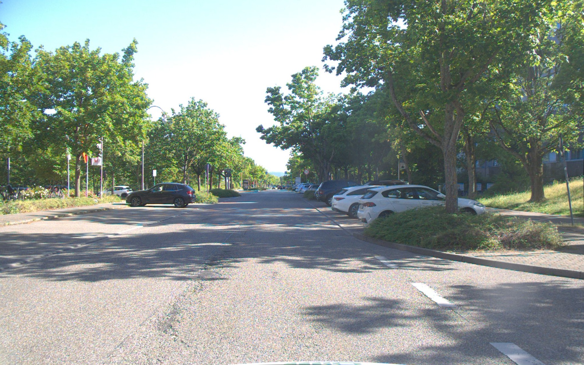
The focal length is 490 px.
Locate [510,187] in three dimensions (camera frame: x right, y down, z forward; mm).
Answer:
(17479, 646, 40236)

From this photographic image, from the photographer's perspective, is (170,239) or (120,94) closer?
(170,239)

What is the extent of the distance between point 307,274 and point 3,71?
58.6ft

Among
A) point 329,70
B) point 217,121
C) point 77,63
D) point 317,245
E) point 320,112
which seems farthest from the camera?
point 217,121

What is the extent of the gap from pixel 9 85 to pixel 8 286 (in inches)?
544

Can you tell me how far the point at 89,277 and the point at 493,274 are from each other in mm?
7049

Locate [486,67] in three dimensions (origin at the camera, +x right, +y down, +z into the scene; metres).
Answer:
(5.38, -3.02, 13.89)

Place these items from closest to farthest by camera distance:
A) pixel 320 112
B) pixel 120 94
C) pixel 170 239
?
1. pixel 170 239
2. pixel 120 94
3. pixel 320 112

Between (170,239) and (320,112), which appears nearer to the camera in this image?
(170,239)

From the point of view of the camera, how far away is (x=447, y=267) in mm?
9551

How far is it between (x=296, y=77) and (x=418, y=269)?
41.3 metres

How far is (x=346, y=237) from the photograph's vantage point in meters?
14.9

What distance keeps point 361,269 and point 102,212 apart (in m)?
20.6

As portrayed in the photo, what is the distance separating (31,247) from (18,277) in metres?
4.29

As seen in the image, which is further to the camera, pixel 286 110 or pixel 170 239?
pixel 286 110

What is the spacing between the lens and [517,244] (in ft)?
37.3

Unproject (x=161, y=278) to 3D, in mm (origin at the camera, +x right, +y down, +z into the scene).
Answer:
(-2240, 1570, 8155)

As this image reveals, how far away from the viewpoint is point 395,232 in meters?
13.0

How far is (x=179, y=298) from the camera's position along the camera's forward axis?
6.69m

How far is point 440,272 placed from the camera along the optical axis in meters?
8.95

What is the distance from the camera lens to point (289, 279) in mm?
8160

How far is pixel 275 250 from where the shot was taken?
1173 centimetres

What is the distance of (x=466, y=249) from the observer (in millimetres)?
11201
